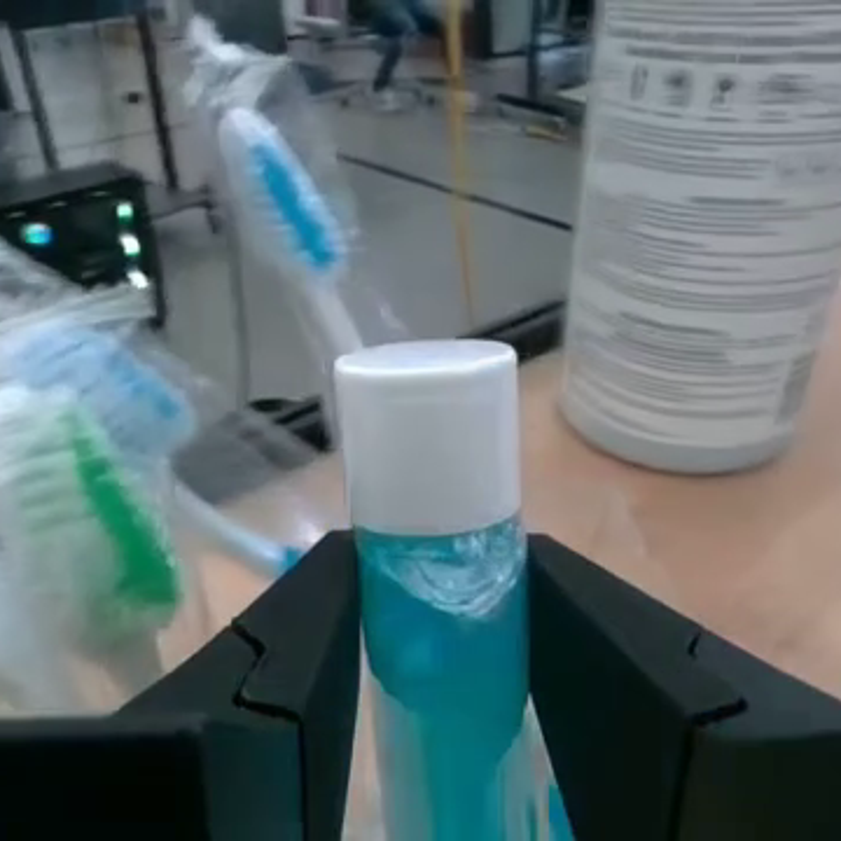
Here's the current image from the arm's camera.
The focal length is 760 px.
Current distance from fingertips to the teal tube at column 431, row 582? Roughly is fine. 0.02 m
